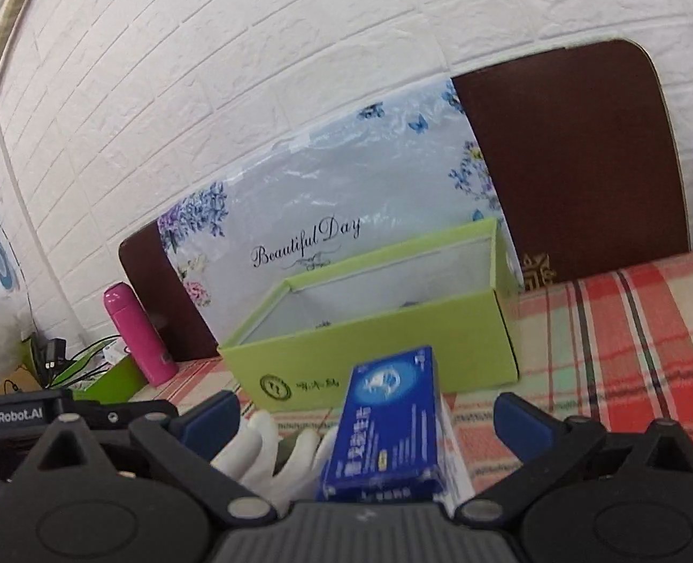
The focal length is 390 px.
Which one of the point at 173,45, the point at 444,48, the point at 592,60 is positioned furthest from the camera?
the point at 173,45

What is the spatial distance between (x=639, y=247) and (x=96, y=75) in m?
0.85

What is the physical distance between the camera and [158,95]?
508 millimetres

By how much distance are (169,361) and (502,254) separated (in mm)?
598

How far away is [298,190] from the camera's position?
46.6 centimetres

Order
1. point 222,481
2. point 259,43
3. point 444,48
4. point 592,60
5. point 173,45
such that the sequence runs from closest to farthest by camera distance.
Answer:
point 222,481
point 592,60
point 444,48
point 259,43
point 173,45

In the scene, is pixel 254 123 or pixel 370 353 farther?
pixel 254 123

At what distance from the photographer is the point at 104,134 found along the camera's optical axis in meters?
0.58

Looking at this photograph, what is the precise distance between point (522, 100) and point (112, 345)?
2.725 ft

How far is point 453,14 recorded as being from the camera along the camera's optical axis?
0.34 m

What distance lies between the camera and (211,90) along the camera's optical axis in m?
0.47

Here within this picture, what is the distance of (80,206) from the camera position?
0.68 m

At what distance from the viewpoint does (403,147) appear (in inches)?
15.76

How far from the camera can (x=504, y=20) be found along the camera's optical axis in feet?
1.06

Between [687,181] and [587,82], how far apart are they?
0.17 metres

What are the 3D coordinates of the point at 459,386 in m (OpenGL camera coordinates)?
(0.092, -0.085, -0.306)

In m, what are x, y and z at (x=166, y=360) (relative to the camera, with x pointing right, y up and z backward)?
(-0.332, -0.141, -0.668)

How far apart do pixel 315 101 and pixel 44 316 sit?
111.5cm

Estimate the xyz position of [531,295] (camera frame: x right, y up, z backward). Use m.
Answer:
(0.195, -0.014, -0.388)

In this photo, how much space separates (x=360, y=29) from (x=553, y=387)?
406mm

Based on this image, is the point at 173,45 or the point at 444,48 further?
the point at 173,45

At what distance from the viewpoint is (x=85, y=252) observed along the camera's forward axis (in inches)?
29.16
